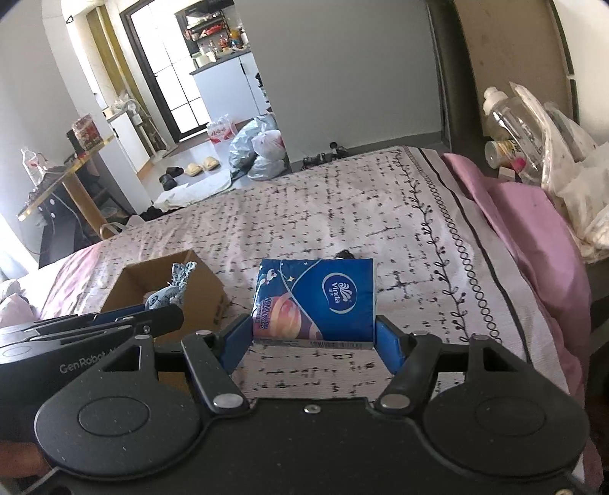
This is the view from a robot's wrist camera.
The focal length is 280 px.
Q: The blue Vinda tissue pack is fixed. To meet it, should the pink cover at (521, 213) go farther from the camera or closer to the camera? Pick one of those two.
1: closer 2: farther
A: 1
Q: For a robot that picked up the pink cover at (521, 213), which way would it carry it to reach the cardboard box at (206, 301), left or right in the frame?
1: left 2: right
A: 1
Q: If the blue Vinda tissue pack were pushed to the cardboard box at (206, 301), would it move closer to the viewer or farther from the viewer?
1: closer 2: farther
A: 2
